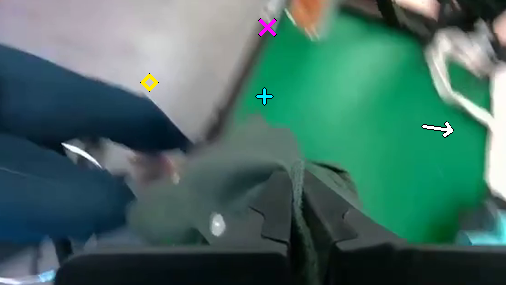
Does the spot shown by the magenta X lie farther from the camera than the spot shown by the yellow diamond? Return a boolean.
False
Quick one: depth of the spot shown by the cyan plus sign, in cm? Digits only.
53.5
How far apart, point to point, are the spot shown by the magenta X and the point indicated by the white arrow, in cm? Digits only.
40.9
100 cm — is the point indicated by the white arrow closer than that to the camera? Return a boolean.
True
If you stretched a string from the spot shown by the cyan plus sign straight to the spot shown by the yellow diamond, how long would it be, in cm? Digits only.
97.8
